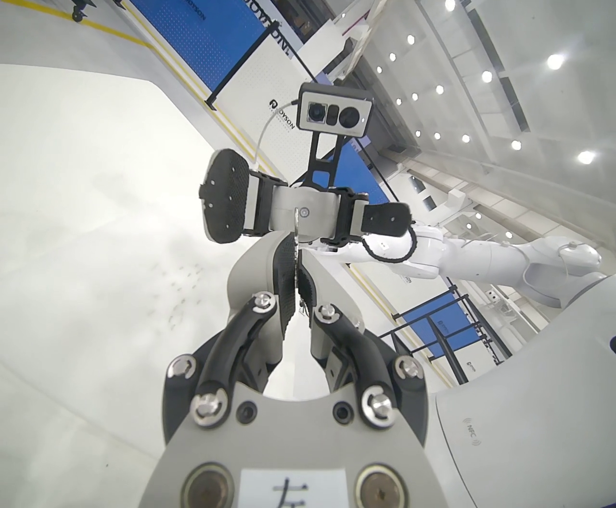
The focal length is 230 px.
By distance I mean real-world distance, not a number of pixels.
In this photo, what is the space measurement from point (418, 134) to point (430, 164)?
1.01m

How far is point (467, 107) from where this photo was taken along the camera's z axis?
15.288 ft

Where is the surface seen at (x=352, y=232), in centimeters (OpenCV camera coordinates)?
(4.7, -2.0, 19.9)

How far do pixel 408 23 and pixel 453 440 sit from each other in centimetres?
689.3

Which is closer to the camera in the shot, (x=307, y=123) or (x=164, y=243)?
(x=307, y=123)

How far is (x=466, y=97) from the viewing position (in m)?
4.53

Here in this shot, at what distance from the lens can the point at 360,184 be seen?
307.4 centimetres

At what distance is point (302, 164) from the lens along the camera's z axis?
3025mm

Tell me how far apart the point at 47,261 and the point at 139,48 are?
10.106 feet

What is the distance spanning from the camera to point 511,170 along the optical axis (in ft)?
15.30

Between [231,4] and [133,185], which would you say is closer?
[133,185]

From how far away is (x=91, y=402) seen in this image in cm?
17.0

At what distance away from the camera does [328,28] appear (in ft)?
14.44

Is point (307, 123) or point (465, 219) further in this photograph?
point (465, 219)

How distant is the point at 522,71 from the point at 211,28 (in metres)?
4.82

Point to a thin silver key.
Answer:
(296, 227)

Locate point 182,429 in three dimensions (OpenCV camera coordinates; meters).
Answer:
(-0.029, 0.043, 0.055)

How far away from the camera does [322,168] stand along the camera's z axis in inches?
10.01
